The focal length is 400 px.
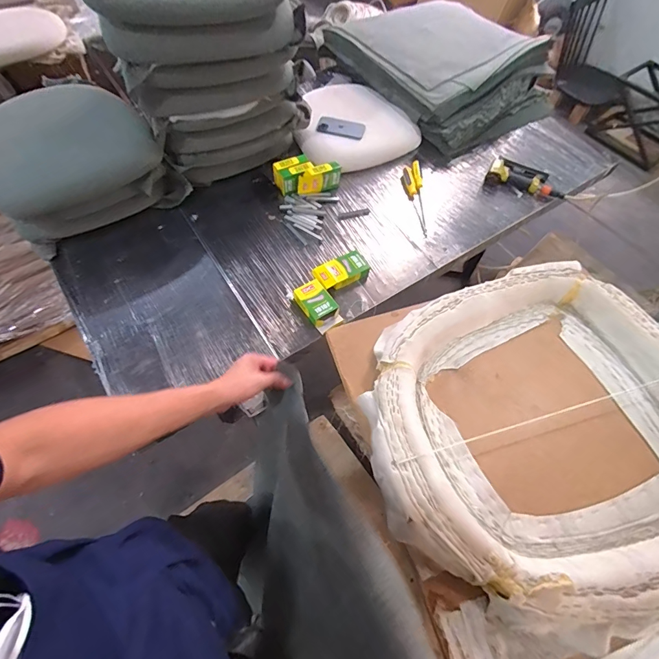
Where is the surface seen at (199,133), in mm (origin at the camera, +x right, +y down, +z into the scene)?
(-369, -558, 1127)

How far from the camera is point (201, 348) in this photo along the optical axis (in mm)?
995

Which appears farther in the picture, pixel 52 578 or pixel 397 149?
pixel 397 149

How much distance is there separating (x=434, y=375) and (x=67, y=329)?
1.828 meters

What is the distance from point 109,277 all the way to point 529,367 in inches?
42.27

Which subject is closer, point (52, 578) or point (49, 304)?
point (52, 578)

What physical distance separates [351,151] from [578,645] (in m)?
1.347

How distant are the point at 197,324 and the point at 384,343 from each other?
1.763 ft

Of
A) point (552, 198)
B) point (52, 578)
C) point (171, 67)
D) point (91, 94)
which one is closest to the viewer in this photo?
point (52, 578)

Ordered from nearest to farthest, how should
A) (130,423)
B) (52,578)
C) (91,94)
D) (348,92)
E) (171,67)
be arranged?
(52,578), (130,423), (171,67), (91,94), (348,92)

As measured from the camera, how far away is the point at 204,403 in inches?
22.88

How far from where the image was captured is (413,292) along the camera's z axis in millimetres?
1120

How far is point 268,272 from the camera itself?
3.705ft

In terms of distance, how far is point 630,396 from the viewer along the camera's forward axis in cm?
71.9

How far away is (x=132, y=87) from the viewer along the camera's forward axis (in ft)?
3.009

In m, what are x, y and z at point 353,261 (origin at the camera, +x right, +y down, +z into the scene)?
(0.067, -0.188, 1.100)

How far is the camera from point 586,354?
2.487 feet

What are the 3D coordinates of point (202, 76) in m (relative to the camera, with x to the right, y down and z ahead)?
(-0.316, -0.629, 0.984)

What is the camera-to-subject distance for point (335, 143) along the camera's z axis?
1.343m

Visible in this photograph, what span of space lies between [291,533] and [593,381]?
608 millimetres

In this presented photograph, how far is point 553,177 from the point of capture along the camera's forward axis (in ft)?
4.560

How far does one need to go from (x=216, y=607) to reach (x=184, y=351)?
2.042 ft

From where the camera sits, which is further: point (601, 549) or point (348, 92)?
point (348, 92)
